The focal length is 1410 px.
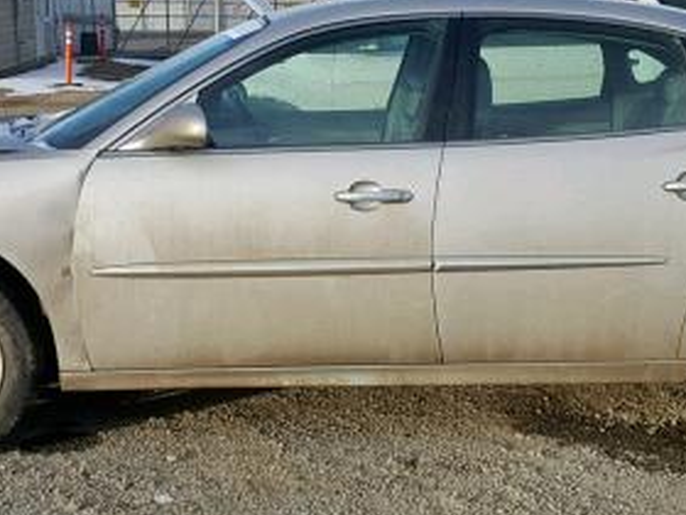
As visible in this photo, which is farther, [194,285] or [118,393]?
[118,393]

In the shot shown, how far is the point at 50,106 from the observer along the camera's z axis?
2217 cm

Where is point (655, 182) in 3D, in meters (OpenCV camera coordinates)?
(1.08, -0.26, 4.85)

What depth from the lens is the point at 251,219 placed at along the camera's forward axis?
480cm

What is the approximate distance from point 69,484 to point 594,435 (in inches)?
75.9

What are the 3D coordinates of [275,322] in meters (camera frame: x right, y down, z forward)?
(-0.23, 0.22, 4.86)

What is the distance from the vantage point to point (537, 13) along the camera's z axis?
5084 mm

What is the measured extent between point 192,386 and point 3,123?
1598mm

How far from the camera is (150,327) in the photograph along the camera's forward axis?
4881mm

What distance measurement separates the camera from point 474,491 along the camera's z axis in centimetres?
466

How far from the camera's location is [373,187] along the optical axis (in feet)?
15.8

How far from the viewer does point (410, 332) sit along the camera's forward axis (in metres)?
4.87

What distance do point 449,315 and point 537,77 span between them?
945 millimetres

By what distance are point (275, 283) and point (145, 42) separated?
42844 millimetres

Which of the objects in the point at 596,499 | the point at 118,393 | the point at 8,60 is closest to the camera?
the point at 596,499

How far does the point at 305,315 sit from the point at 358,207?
0.42 m

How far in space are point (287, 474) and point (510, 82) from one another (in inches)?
62.8

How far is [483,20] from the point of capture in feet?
16.6

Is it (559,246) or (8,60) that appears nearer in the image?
(559,246)

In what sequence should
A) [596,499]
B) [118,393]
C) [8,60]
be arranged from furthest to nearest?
[8,60] > [118,393] > [596,499]

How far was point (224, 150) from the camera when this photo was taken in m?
4.88

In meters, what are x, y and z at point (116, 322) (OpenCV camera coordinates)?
(-0.78, 0.22, 4.88)
